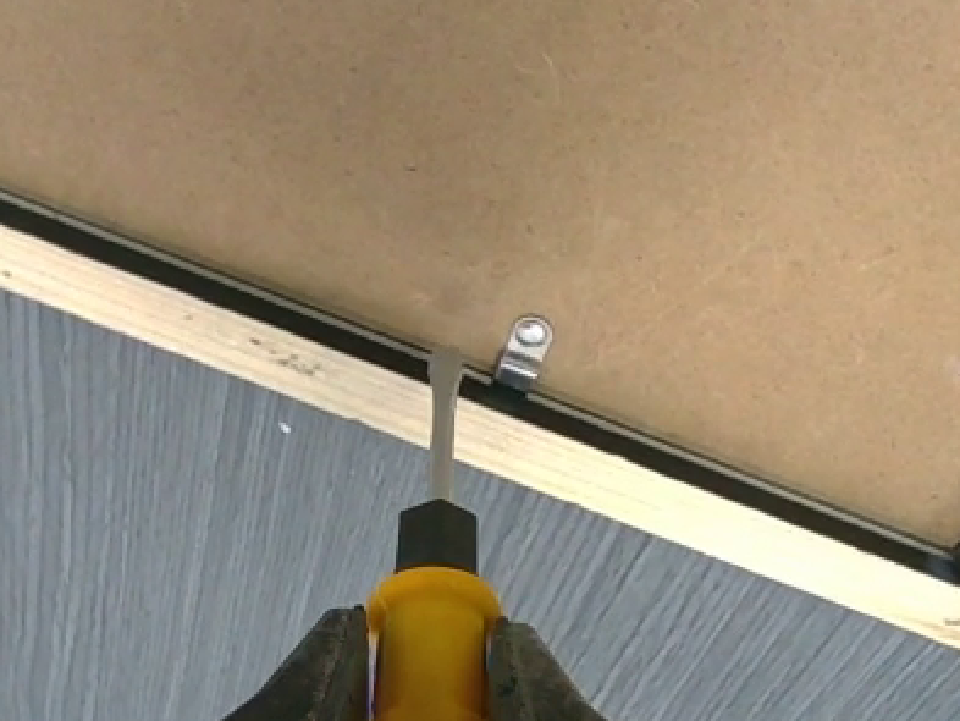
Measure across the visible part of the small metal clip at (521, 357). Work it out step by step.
Actual size ≈ 1.6 cm
Edges: (510, 388), (539, 315)
Size in pixels = √((539 - 510)² + (388 - 315)²) = 79 px
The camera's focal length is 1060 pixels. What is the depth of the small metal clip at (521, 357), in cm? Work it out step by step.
Depth = focal length × actual size / size in pixels = 1060 × 1.6 / 79 = 21.5 cm
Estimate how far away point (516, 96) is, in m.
0.17
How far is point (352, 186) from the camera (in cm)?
18.8
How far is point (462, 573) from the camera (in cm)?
13.9
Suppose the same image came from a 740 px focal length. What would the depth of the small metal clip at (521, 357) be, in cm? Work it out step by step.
Depth = focal length × actual size / size in pixels = 740 × 1.6 / 79 = 15.0 cm
